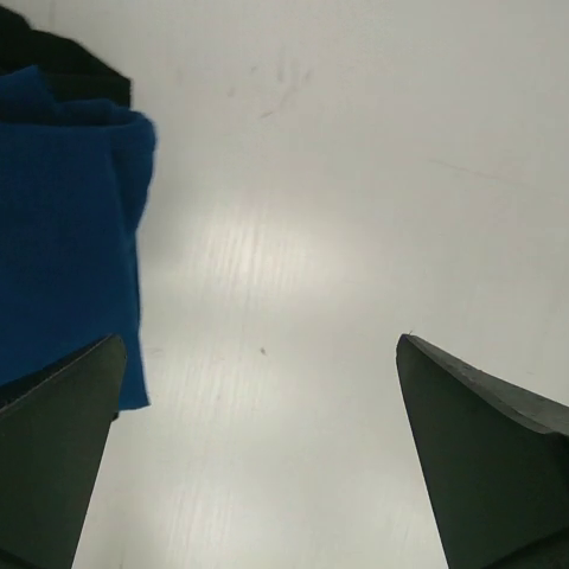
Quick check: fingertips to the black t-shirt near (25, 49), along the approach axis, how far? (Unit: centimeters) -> 18.7 cm
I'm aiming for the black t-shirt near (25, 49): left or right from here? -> left
